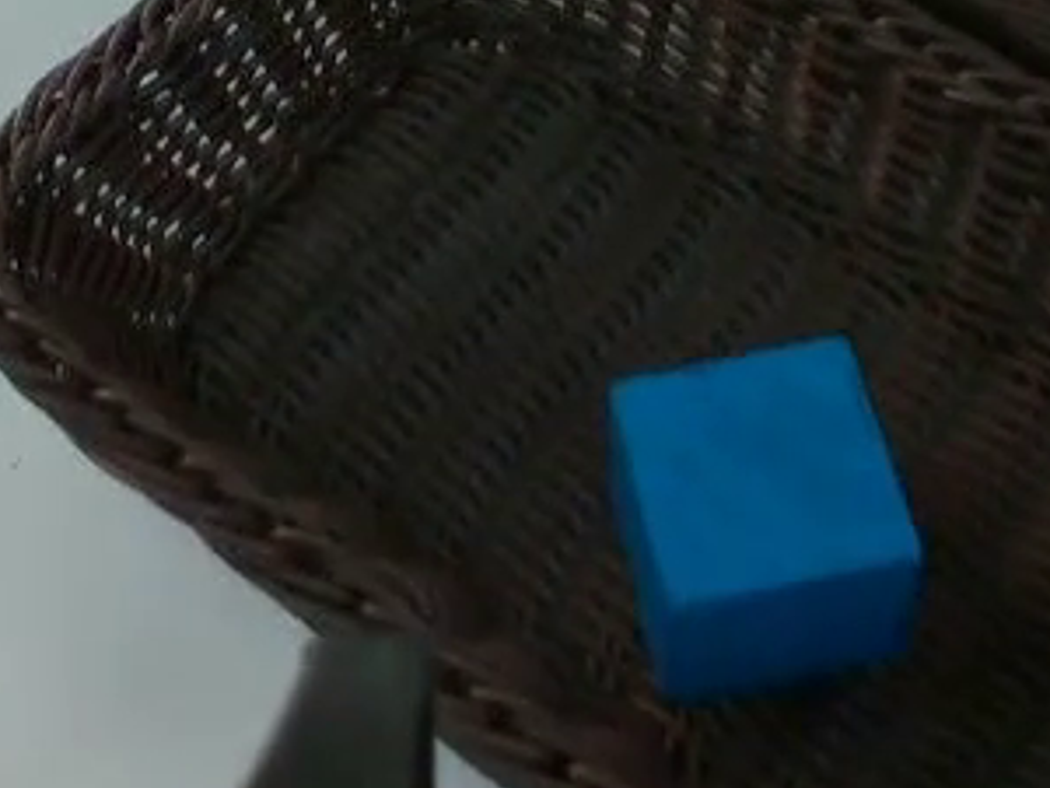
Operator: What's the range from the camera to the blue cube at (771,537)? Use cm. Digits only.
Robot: 41
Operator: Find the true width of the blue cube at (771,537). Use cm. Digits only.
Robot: 5
